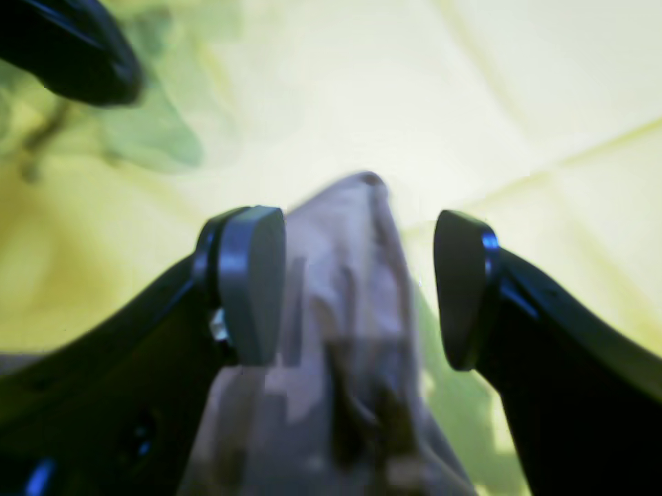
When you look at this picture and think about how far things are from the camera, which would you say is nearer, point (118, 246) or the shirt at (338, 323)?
I'd say the shirt at (338, 323).

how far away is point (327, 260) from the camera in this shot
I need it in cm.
Point (327, 260) sits about 20.7 cm away.

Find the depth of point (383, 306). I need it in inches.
Point (383, 306) sits about 7.7 in away.

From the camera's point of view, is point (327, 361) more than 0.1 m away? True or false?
True.

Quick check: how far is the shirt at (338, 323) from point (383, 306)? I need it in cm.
roughly 2.5 cm

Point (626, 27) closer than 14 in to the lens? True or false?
True.

